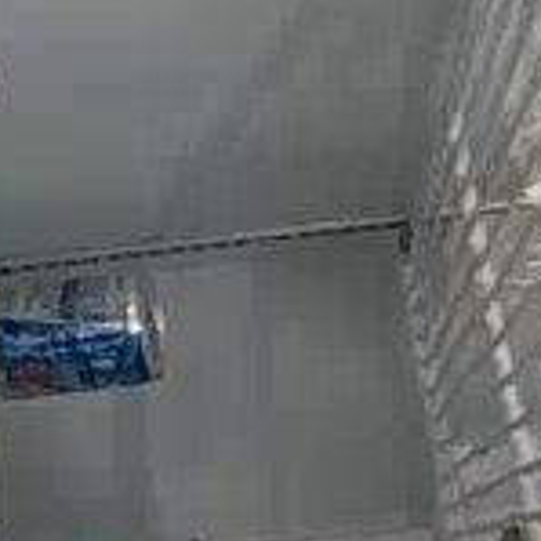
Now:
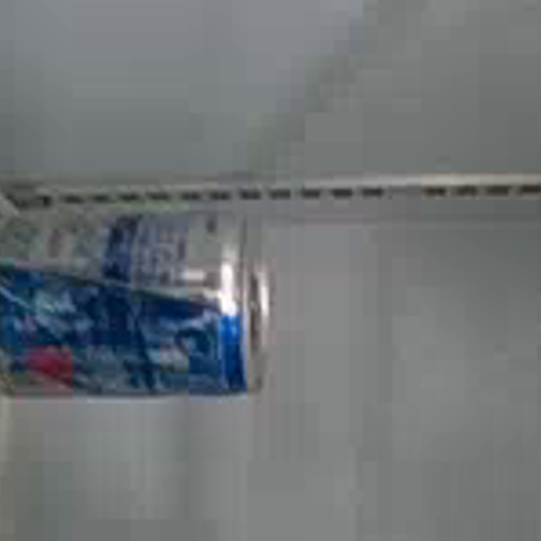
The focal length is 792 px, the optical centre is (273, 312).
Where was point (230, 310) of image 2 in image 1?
[135, 331]
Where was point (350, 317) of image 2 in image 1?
[237, 332]
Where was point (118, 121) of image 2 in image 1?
[56, 214]
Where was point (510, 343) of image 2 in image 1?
[351, 338]
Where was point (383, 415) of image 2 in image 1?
[266, 399]
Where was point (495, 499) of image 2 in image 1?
[350, 448]
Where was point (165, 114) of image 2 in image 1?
[88, 207]
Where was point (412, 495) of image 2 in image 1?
[291, 453]
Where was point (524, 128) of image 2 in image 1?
[331, 193]
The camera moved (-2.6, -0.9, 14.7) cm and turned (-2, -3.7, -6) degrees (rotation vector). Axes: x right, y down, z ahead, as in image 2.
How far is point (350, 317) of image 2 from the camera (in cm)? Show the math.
Same point in image 1: (237, 332)
Lens distortion: small
With the camera's turn undone = (237, 332) rotated by (2, 3.7, 6) degrees = (288, 303)
Parallax in x = 288 - 350 = -62 px
Pixels from centre = 288 - 273 = 15 px
Depth = (focal length * move right - pixels from centre * move ahead) / parallax = (792 * (-2.6) - 15 * 14.7) / (-62) = (-2059.2 - 220.5) / (-62) = -2279.7 / (-62) = 36.8 cm
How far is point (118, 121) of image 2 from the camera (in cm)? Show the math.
Same point in image 1: (56, 214)
Lens distortion: small
With the camera's turn undone = (56, 214) rotated by (2, 3.7, 6) degrees = (122, 168)
Parallax in y = 168 - 121 = 47 px
Pixels from centre = 168 - 312 = -144 px
Depth = (focal length * move down - pixels from centre * move ahead) / parallax = (792 * (-0.9) - (-144) * 14.7) / 47 = (-712.8 - (-2116.8)) / 47 = 1404 / 47 = 29.9 cm
